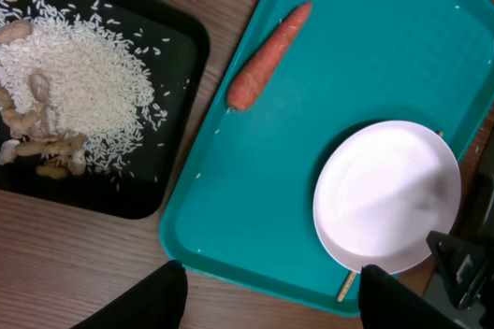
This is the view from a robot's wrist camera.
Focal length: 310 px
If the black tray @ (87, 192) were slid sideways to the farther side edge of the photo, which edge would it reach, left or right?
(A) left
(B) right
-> (B) right
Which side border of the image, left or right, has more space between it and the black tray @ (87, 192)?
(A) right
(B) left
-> (A) right
